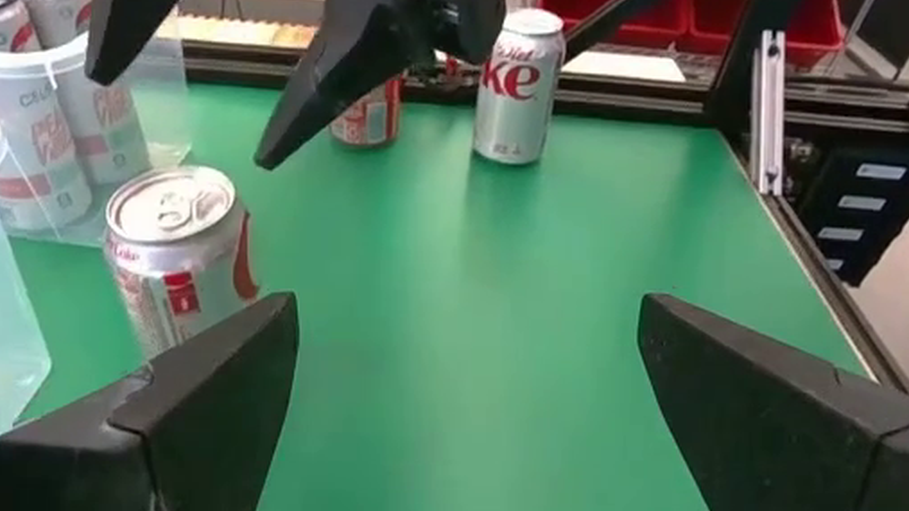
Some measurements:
Input: If the gripper's fingertips can go 420 mm, is the soda can at [176, 248] too far away to reach in a straight line?
Output: No.
Input: In a straight line, is the silver-and-red can at [524, 67] within 500 mm of where the gripper's fingertips are?
Output: Yes.
Input: For the red can at [364, 128] to end up at the silver-and-red can at [524, 67], does it shift right or left?
Output: Right.
